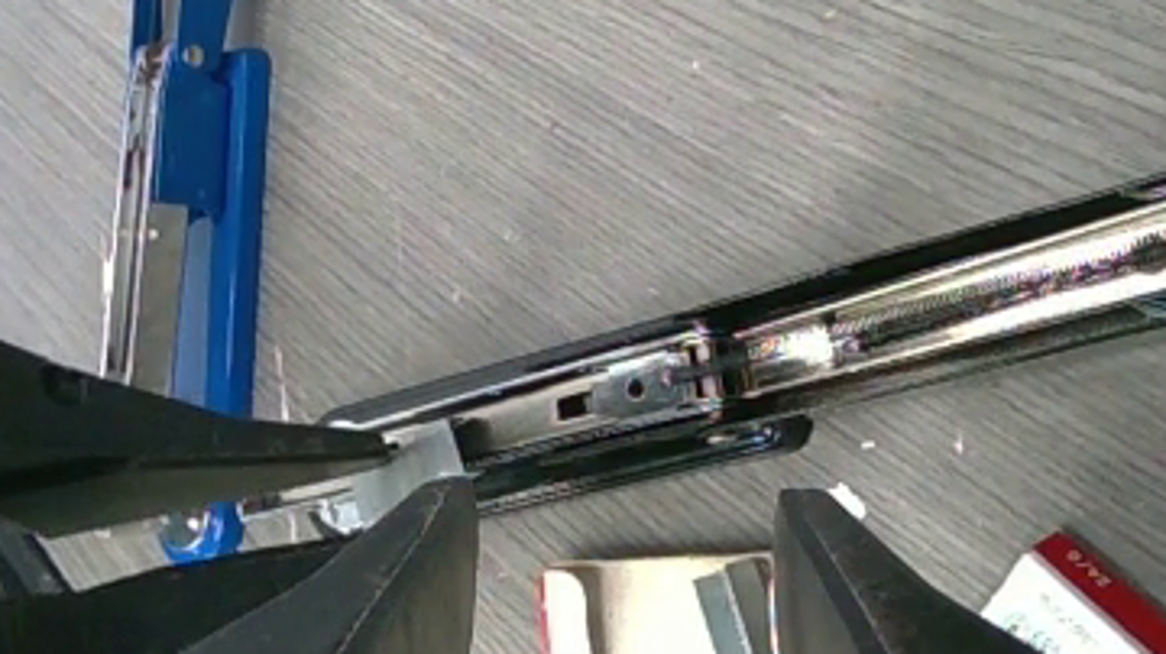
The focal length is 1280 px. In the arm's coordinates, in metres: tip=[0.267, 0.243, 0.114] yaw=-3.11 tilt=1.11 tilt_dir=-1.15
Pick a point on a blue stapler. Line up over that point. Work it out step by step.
Blue stapler: pixel (186, 231)
Spot straight below the gripper: (974, 506)
Offset right in the picture ≈ -0.223 m
Offset up in the picture ≈ 0.076 m
Picture right, in the arm's axes = (cos(yaw), sin(yaw)) = (cos(-3.11), sin(-3.11)) = (-1.000, -0.032)
Picture up, in the arm's axes = (-sin(yaw), cos(yaw)) = (0.032, -1.000)
Move = offset right × picture right + offset up × picture up = -0.223 × (-1.000, -0.032) + 0.076 × (0.032, -1.000) = (0.225, -0.069) m
Target = tip + move = (0.267, 0.243) + (0.225, -0.069) = (0.492, 0.174) m
Length of the move = √(0.225² + (-0.069)²) = 0.235 m
Lined up before the move (within 0.02 m)? 0.235 ≥ 0.02, so no
